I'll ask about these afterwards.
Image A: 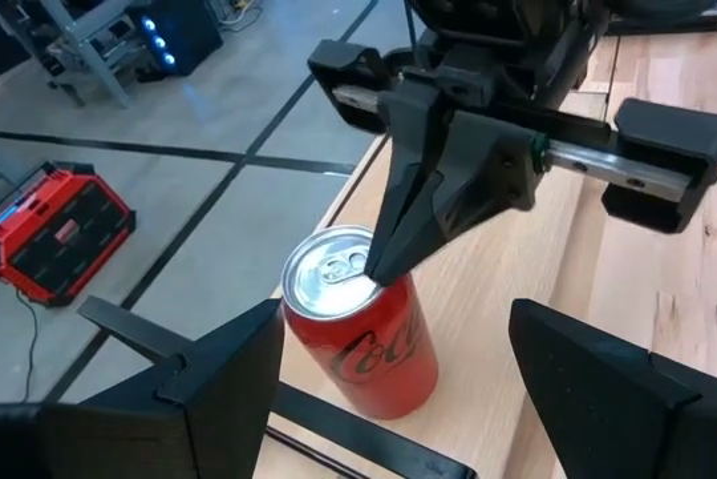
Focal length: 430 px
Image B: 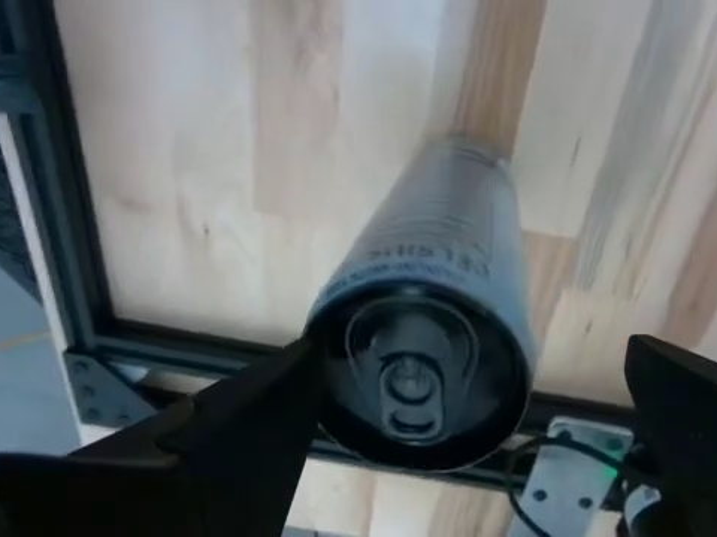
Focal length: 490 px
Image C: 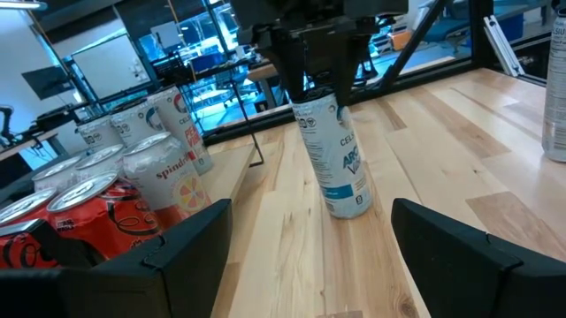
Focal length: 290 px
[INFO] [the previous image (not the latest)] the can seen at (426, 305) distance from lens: 3.9 in
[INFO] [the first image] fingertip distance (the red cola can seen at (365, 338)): 3.5 in
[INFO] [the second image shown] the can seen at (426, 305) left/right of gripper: left
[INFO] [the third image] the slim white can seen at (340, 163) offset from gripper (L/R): right 1.9 in
